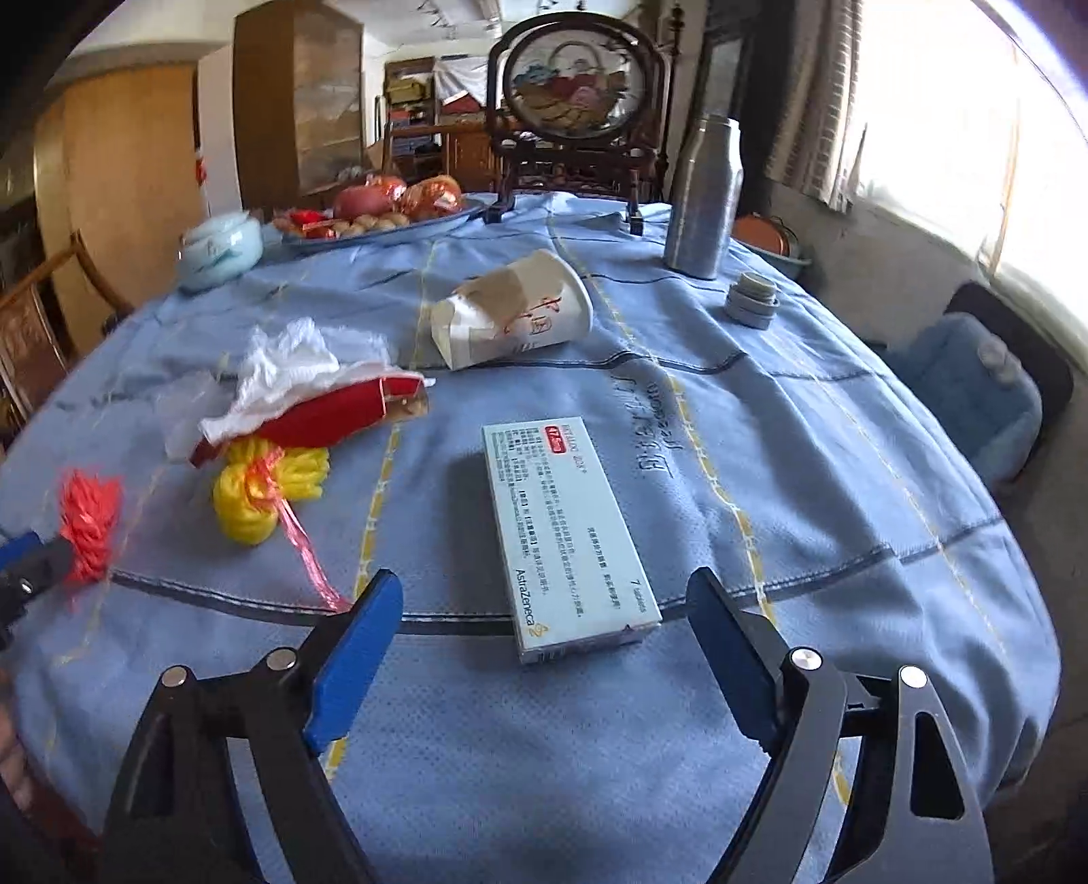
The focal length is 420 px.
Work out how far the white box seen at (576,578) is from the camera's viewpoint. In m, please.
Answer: The depth is 0.132 m.
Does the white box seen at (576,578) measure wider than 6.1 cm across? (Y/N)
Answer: N
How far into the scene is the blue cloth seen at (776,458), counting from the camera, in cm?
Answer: About 20.0 cm from the camera.
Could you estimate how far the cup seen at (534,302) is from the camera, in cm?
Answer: It's roughly 22.9 cm from the lens.
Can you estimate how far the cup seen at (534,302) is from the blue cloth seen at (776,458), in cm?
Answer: Around 16.0 cm, point to point.
